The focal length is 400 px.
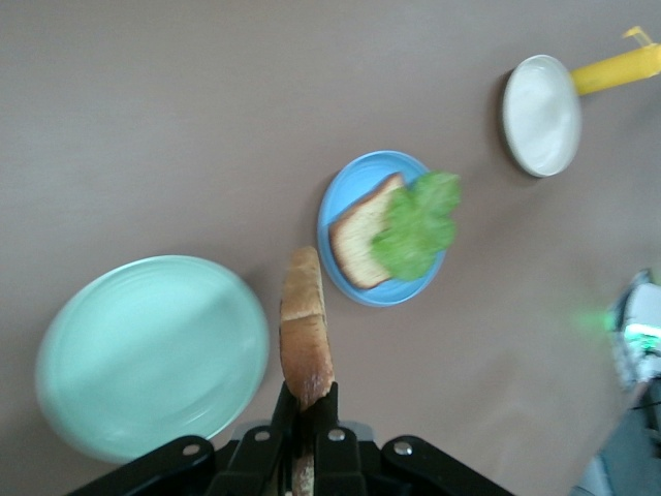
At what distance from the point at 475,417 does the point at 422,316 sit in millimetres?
215

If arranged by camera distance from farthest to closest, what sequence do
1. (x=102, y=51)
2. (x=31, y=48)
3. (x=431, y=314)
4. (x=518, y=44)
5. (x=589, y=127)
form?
(x=589, y=127) > (x=518, y=44) > (x=431, y=314) > (x=102, y=51) > (x=31, y=48)

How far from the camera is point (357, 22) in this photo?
0.506m

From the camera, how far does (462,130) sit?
0.606 m

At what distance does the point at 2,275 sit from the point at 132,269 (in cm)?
10.2

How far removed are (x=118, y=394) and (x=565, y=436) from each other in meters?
0.810

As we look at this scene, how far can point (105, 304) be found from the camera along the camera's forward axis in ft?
1.235

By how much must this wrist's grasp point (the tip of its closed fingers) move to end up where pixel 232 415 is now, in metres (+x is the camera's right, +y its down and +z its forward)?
(-0.099, 0.115, 0.268)

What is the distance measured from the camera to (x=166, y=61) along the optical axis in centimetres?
39.9

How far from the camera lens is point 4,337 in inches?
13.69

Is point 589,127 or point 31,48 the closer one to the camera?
point 31,48

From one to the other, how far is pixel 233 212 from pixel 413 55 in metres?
0.337

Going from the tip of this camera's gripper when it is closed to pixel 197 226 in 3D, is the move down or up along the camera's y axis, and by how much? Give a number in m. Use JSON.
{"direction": "up", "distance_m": 0.089}

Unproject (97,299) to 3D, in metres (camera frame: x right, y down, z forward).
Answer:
(-0.219, 0.043, 0.369)

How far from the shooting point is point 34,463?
364 mm

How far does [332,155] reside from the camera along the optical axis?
1.639ft

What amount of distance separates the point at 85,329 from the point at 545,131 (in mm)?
739

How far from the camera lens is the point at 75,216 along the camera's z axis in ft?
1.209

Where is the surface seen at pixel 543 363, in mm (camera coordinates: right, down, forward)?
(390, 206, 738)

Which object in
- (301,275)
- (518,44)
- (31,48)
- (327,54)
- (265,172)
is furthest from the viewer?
(518,44)

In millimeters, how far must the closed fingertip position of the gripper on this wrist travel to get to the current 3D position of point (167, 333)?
293

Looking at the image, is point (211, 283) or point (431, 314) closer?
point (211, 283)

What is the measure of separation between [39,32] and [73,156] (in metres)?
0.107

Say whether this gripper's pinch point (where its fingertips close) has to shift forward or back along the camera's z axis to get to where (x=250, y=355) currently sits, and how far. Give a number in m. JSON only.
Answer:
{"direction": "forward", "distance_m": 0.282}

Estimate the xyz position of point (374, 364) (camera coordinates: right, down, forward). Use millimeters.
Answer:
(56, 153, 549)

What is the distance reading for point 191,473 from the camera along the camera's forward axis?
0.340 feet
